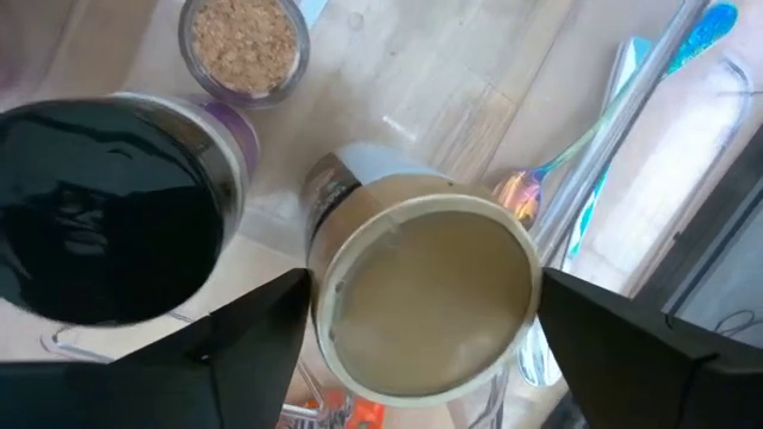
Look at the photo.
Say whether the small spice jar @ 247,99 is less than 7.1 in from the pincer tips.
yes
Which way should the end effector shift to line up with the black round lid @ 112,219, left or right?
left
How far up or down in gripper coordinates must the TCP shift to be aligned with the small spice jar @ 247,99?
1.9 in up
